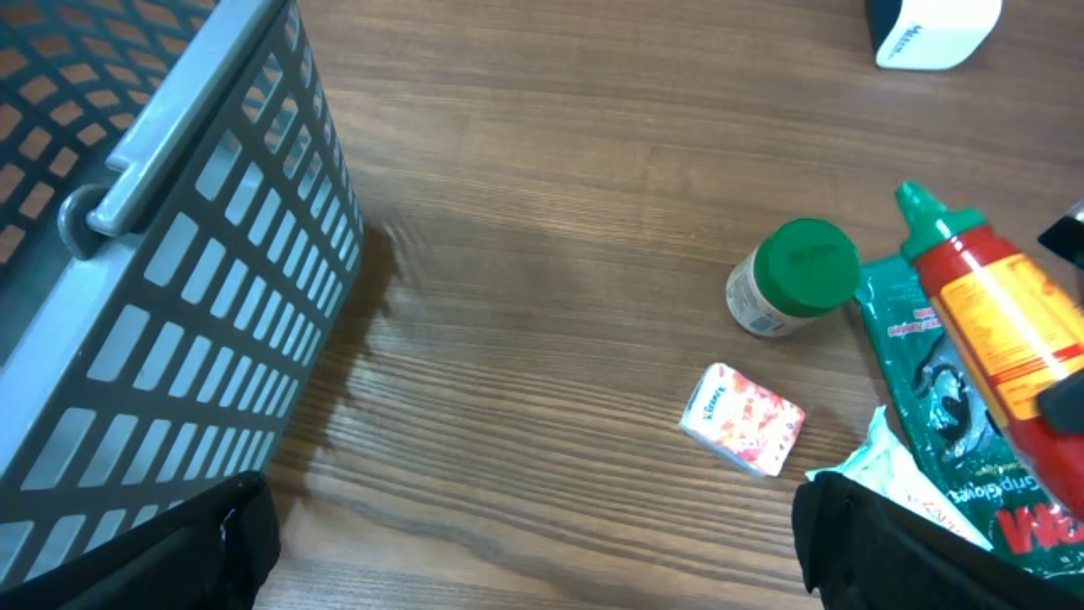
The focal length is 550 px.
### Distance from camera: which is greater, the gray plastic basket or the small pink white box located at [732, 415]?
small pink white box

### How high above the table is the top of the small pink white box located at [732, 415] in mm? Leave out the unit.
29

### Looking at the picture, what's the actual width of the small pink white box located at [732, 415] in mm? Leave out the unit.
77

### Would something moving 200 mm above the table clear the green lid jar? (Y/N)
Y

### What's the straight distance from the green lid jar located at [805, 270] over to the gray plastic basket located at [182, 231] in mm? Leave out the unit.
354

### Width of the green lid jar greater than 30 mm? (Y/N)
Y

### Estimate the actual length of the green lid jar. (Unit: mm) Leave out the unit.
100

